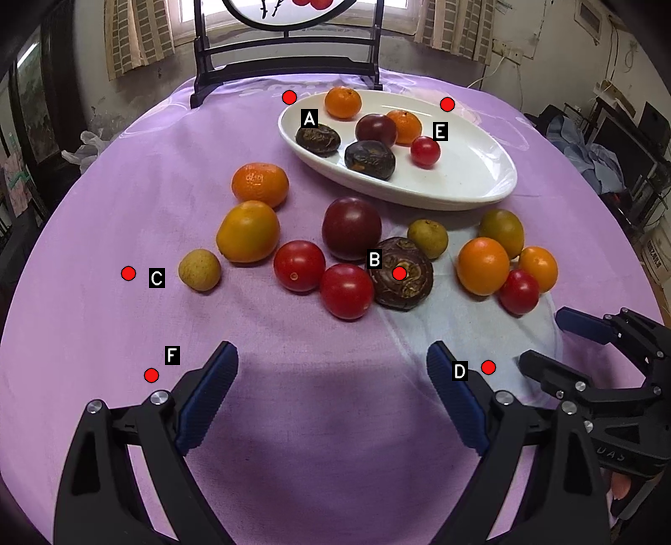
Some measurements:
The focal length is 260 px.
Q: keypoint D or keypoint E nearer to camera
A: Keypoint D
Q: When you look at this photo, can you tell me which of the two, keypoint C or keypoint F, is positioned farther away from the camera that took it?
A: Keypoint C
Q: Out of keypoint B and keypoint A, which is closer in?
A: Keypoint B
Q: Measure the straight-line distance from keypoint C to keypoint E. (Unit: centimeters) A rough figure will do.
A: 54 cm
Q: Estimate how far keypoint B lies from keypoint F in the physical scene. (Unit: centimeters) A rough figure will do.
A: 16 cm
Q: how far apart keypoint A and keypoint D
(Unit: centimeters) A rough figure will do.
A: 42 cm
